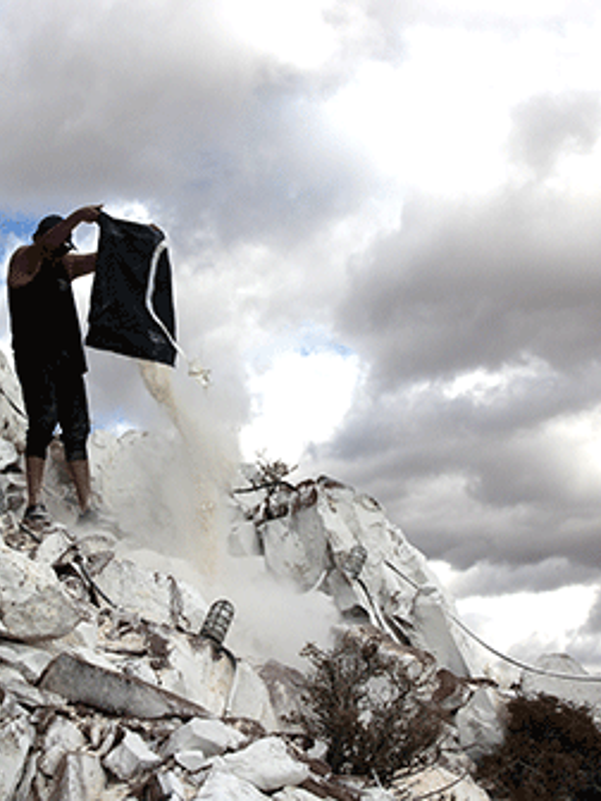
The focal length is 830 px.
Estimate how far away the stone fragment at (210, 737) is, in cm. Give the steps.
Edge pixels: (168, 738), (247, 740)
Actual span ≈ 36.3 cm
Span in the image = √((247 − 168)² + (740 − 738)²) = 79 px
Depth = focal length × actual span ÷ span in the image = 830 × 36.3 ÷ 79 = 381.4 cm
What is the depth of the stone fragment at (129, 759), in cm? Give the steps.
Edge pixels: (113, 776), (147, 742)
Actual span ≈ 21.0 cm
Span in the image = √((147 − 113)² + (776 − 742)²) = 48 px
Depth = focal length × actual span ÷ span in the image = 830 × 21.0 ÷ 48 = 363.1 cm
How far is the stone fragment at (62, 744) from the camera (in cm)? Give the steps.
Edge pixels: (39, 768), (82, 732)
Actual span ≈ 25.1 cm
Span in the image = √((82 − 39)² + (768 − 732)²) = 56 px
Depth = focal length × actual span ÷ span in the image = 830 × 25.1 ÷ 56 = 372.0 cm
